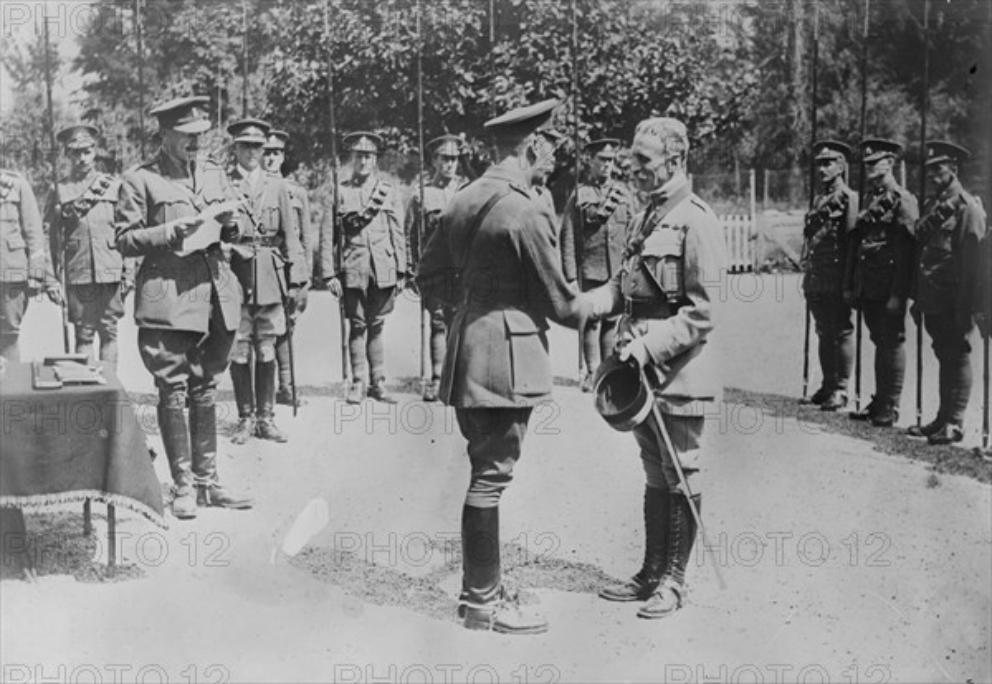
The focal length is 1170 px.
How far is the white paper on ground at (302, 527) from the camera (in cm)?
546.1
